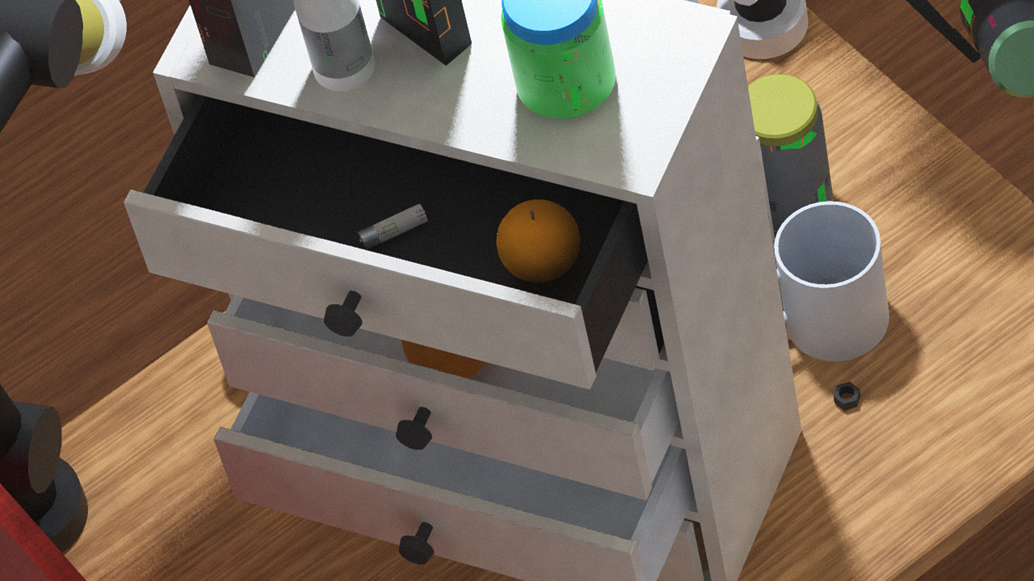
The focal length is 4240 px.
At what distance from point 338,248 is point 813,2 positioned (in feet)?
6.069

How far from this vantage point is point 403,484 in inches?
126.76

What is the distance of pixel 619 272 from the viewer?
2973mm

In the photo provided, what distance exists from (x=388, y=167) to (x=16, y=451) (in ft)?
1.497

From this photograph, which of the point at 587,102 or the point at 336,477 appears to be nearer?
the point at 587,102

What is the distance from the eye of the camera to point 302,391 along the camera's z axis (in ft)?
10.608

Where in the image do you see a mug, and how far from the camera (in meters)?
(832,281), 3.522 meters

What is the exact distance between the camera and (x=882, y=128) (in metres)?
3.610

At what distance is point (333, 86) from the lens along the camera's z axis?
3.018 metres

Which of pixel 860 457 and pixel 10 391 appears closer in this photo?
pixel 860 457

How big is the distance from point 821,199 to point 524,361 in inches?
24.31

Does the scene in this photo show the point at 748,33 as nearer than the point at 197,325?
Yes

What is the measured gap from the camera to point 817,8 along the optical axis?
4.723 meters

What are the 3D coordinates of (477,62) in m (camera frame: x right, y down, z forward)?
(-0.028, -0.162, 3.019)

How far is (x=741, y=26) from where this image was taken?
143.71 inches

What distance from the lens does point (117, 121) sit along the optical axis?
4.771 metres

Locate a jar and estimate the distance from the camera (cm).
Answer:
(790, 144), 345.0 cm

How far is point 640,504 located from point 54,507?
50.6 cm

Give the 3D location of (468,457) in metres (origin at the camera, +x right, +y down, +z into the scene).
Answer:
(-0.038, 0.131, 3.330)
